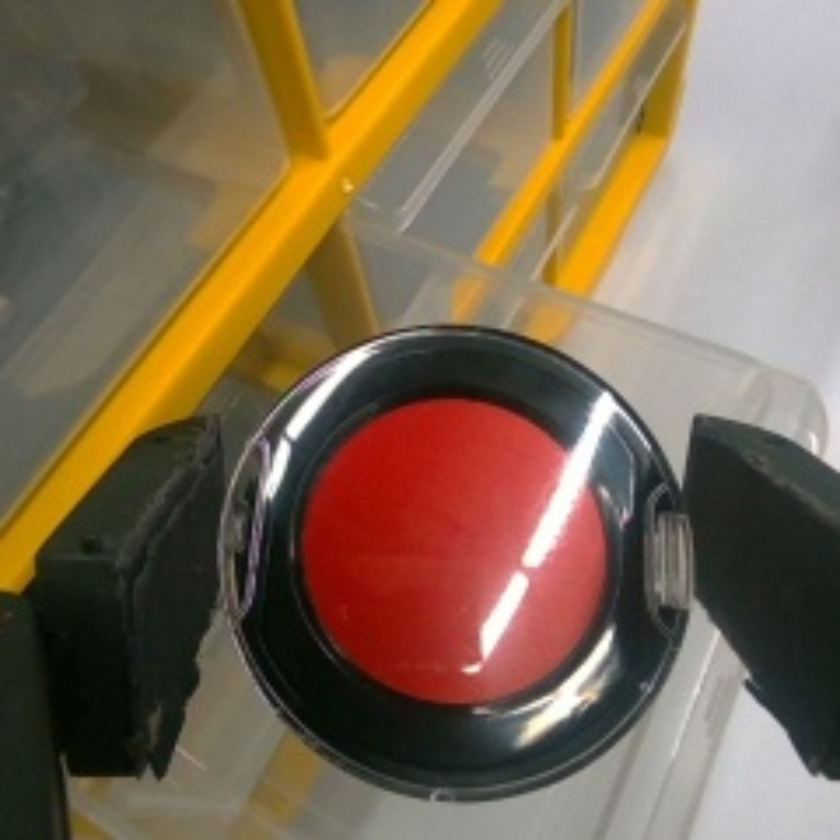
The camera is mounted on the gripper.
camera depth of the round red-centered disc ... 8.1 cm
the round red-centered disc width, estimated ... 3.3 cm
